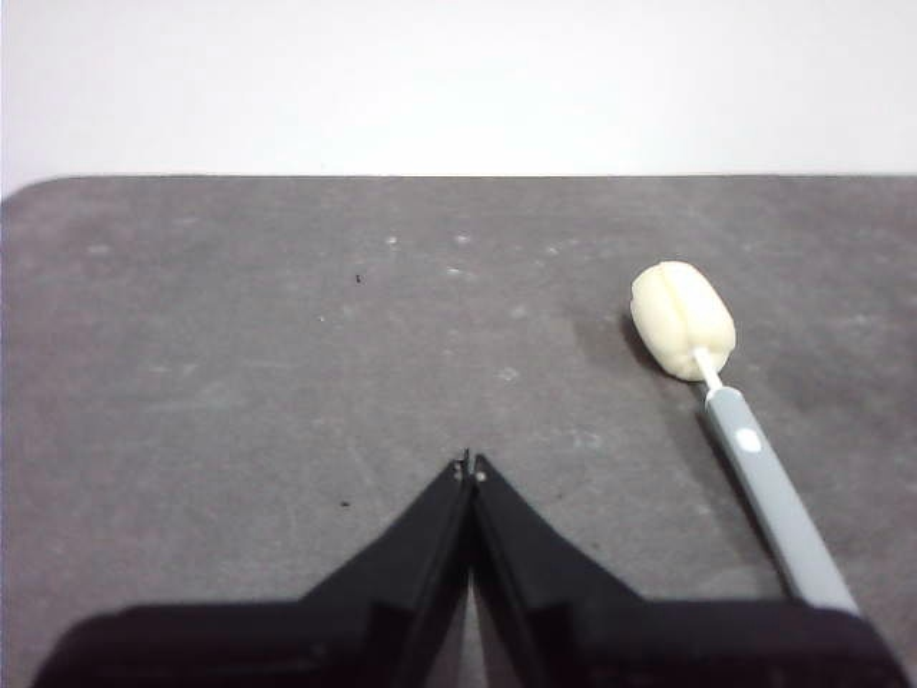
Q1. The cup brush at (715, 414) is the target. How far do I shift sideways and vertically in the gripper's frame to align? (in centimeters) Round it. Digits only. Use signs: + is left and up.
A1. (-13, -8)

